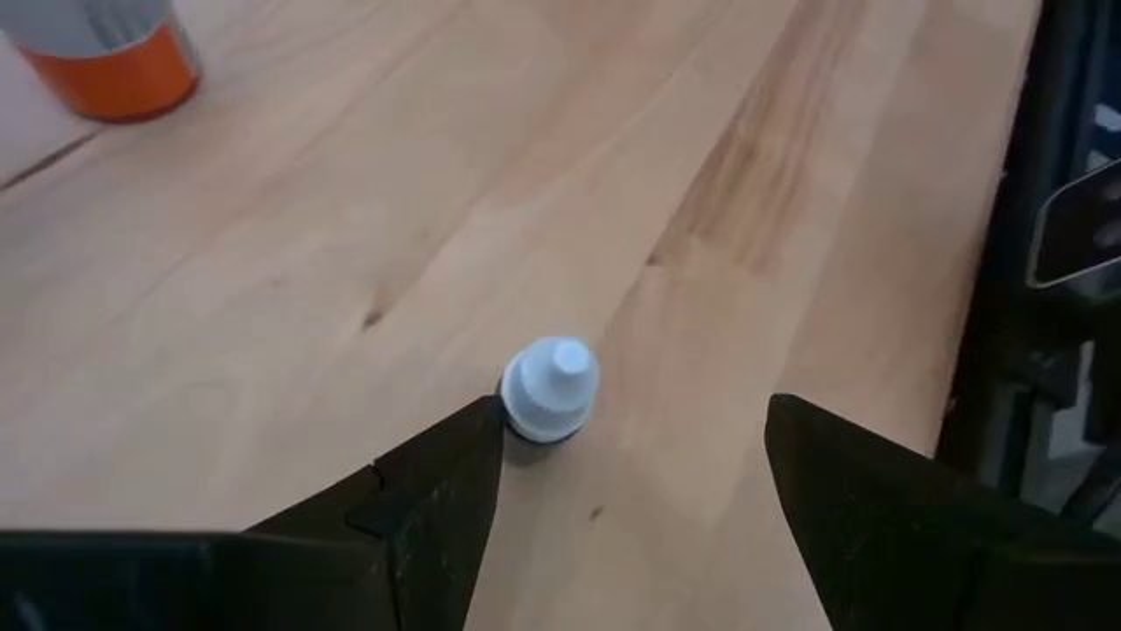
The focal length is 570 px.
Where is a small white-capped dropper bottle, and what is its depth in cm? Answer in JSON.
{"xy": [550, 386], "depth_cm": 10.5}
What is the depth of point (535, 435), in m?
0.117
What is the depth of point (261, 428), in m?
0.121
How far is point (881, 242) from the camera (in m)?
0.178
